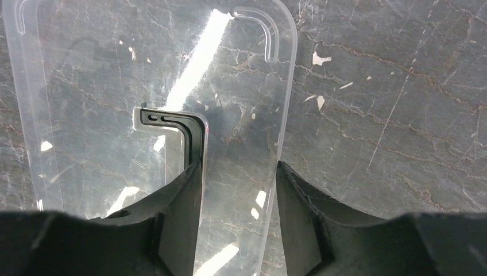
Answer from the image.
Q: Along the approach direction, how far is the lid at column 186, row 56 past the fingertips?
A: Still 5.7 cm.
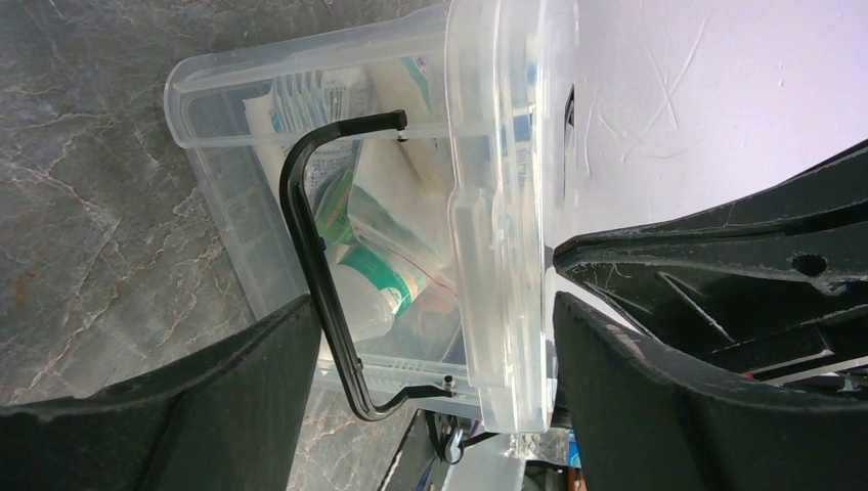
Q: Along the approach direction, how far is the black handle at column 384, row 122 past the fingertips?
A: Still 2.8 cm.
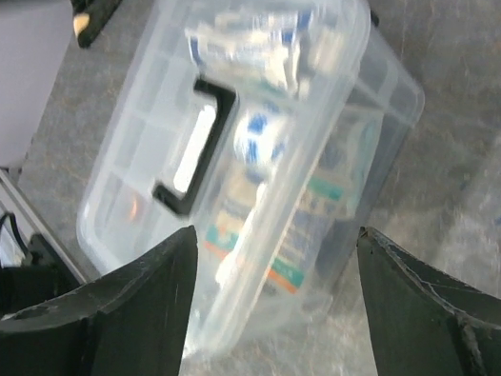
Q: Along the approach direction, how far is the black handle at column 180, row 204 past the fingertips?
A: Still 6.0 cm.
